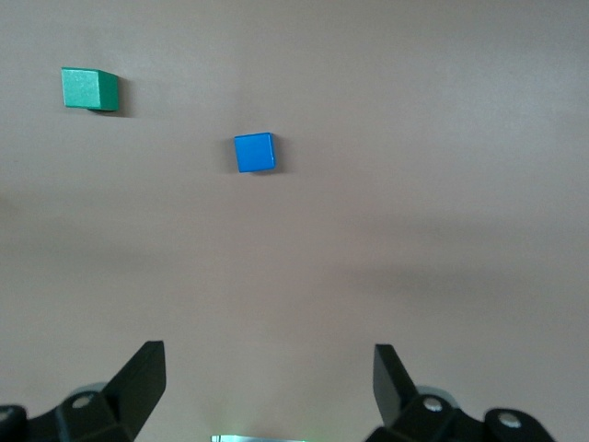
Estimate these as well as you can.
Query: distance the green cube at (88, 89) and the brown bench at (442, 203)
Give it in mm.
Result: ~526 mm
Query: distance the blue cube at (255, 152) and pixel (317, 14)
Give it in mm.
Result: ~209 mm
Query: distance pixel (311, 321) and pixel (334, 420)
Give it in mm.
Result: ~207 mm
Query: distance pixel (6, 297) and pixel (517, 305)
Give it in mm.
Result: ~853 mm
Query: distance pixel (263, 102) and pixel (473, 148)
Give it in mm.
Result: ~319 mm
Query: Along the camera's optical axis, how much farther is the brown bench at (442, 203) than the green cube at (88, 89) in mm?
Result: ~87 mm
